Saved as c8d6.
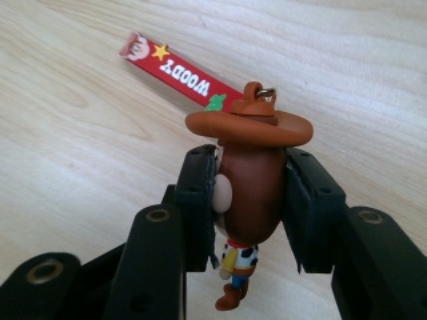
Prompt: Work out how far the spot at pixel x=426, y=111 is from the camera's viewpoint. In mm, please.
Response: 171 mm

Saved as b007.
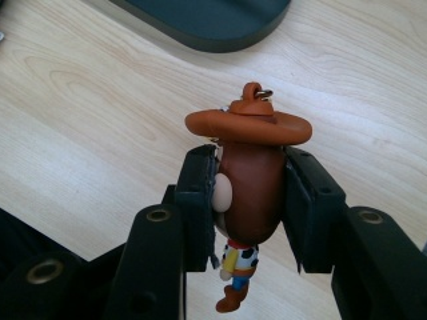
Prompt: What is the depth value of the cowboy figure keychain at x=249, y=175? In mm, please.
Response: 89 mm

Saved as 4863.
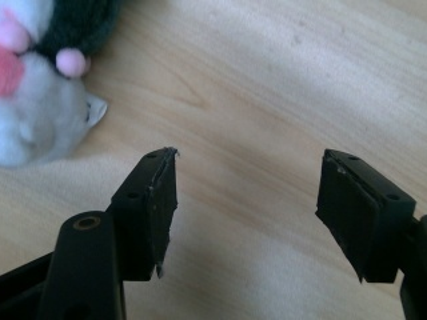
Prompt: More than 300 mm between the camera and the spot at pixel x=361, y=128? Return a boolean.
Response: false

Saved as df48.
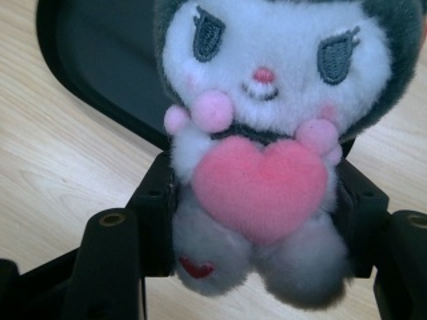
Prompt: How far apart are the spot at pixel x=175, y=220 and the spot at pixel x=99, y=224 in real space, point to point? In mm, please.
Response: 19 mm

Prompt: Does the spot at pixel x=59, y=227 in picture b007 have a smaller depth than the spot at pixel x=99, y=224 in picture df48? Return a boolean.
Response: false

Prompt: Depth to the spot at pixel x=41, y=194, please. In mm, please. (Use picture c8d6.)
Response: 195 mm

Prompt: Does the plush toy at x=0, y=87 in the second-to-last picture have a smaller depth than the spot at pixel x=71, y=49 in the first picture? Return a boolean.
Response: true

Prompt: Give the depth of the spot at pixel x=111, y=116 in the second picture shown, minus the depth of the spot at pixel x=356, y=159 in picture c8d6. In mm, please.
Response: 113 mm

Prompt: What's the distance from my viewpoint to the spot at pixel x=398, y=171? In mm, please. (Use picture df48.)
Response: 264 mm

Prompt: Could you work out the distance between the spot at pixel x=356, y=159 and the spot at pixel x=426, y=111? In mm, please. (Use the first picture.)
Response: 51 mm

